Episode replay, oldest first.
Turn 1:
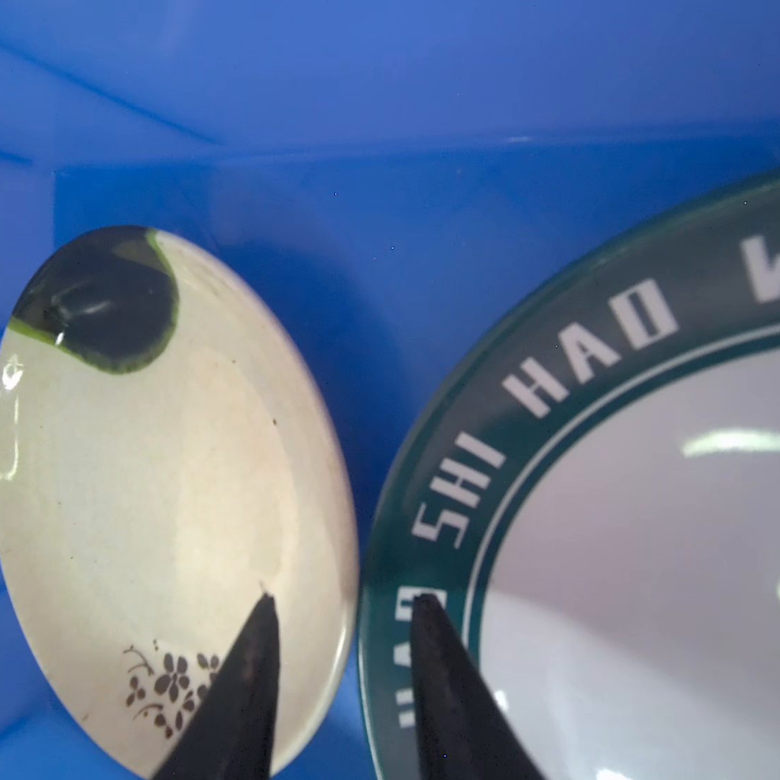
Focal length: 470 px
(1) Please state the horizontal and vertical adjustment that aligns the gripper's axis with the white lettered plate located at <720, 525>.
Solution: Just 6.9 cm to the right and 2.4 cm up.
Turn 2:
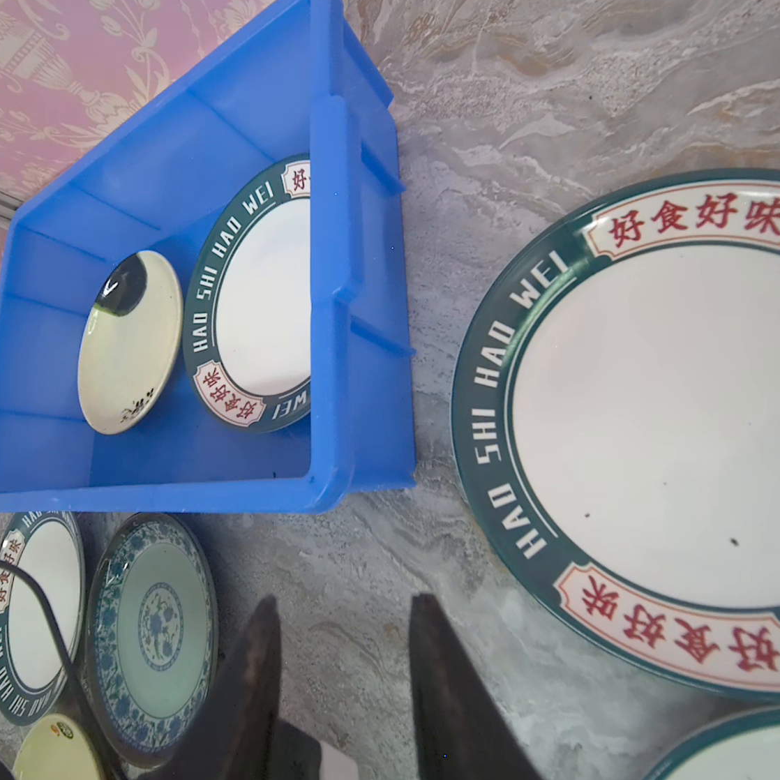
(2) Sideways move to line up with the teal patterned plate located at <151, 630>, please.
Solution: Looks like 13.9 cm to the left.
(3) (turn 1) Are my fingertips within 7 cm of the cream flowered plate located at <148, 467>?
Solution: no
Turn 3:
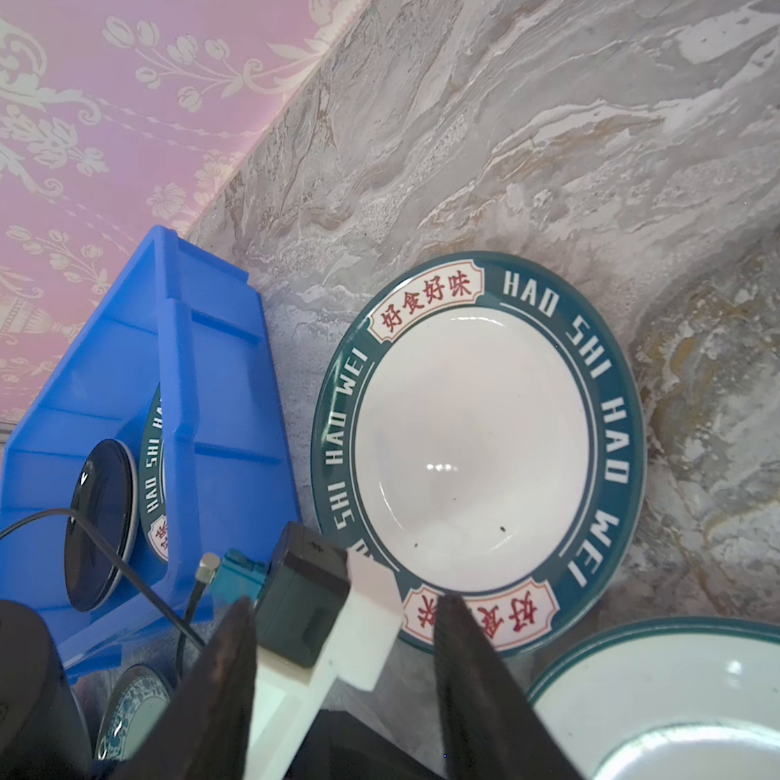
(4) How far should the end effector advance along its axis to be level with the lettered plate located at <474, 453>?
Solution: About 12.7 cm along the axis.
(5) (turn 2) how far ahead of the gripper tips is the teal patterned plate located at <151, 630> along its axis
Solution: Approximately 16.5 cm.
